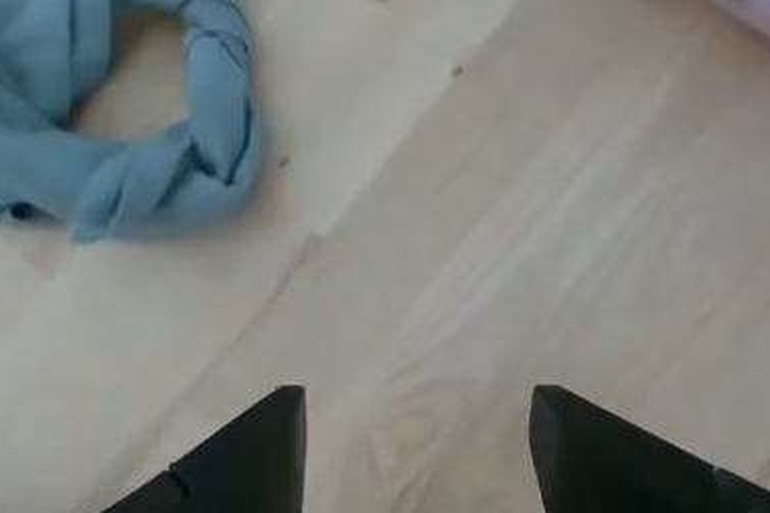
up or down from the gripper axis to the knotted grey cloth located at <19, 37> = up
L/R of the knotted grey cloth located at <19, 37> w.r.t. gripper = left
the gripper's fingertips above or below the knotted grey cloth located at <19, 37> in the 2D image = below
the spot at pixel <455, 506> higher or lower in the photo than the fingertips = lower
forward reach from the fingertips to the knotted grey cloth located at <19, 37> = 22.1 centimetres
